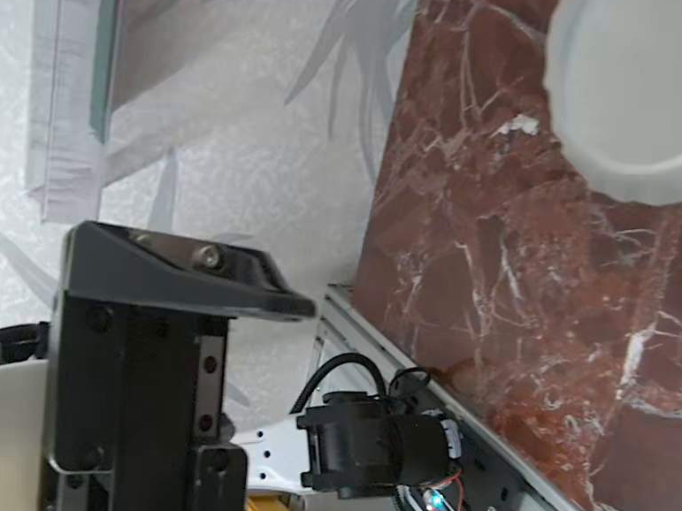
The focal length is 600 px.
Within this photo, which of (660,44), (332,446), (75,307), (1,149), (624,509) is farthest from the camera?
(1,149)

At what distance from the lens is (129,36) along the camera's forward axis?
0.668 meters

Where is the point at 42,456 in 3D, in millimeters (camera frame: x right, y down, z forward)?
(-94, 59, 170)

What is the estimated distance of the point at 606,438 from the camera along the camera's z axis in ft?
1.452

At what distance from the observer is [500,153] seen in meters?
0.576

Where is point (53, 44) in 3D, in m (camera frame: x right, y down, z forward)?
(-0.302, -0.203, 0.612)

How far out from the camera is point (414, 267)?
67.4 centimetres

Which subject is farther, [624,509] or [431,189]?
[431,189]

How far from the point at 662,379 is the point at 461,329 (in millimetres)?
200

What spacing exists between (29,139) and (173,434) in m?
0.563

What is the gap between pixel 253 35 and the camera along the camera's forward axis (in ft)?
2.372

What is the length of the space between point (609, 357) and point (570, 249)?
8.4 centimetres

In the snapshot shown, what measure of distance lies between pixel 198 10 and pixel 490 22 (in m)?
0.313

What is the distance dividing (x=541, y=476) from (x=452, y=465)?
0.298ft

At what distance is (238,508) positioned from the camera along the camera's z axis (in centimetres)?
19.3

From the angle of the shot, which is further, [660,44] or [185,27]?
[185,27]

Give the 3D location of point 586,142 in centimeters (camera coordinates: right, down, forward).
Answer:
(9.7, -4.0, 27.1)

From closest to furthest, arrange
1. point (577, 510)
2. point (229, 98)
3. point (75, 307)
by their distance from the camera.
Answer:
point (75, 307), point (577, 510), point (229, 98)

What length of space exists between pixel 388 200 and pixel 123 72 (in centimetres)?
33.4

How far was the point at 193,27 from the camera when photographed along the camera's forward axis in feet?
2.273

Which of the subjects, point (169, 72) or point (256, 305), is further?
point (169, 72)

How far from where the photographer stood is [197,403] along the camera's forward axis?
197 millimetres

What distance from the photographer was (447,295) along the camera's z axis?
2.027 ft
